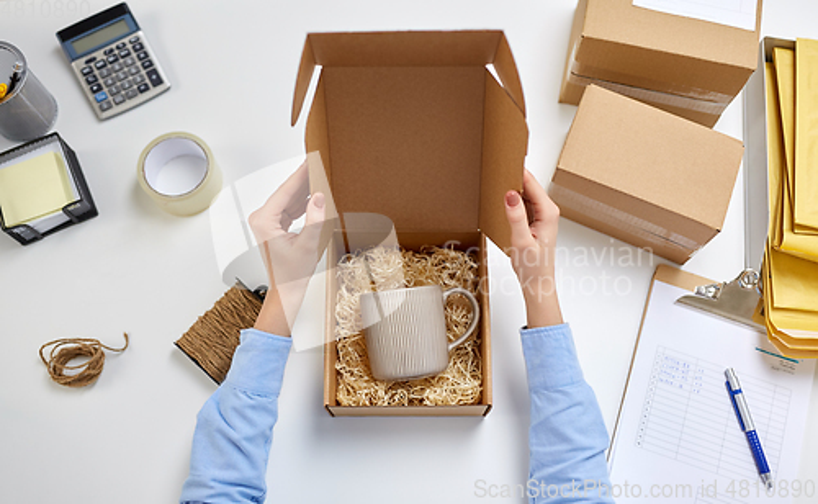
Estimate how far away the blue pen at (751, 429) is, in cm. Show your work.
Edge pixels: (727, 368), (770, 491)
True span across the view ≈ 18.2 cm
Span in the image = sqrt((770 - 727)^2 + (491 - 368)^2) = 130 px
Focal length ≈ 520 px
Distance = focal length * true span / span in the image = 520 * 18.2 / 130 = 72.8 cm
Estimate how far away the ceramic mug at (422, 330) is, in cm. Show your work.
Edge pixels: (361, 318), (479, 318)
True span across the view ≈ 14.5 cm
Span in the image = 479 - 361 = 118 px
Distance = focal length * true span / span in the image = 520 * 14.5 / 118 = 63.9 cm
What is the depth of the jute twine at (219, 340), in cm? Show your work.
Edge pixels: (263, 294), (195, 365)
True span across the view ≈ 13.9 cm
Span in the image = sqrt((263 - 195)^2 + (365 - 294)^2) = 98 px
Distance = focal length * true span / span in the image = 520 * 13.9 / 98 = 73.8 cm
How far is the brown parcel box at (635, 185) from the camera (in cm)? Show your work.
Edge pixels: (562, 144), (728, 209)
True span across the view ≈ 24.1 cm
Span in the image = sqrt((728 - 562)^2 + (209 - 144)^2) = 178 px
Distance = focal length * true span / span in the image = 520 * 24.1 / 178 = 70.4 cm
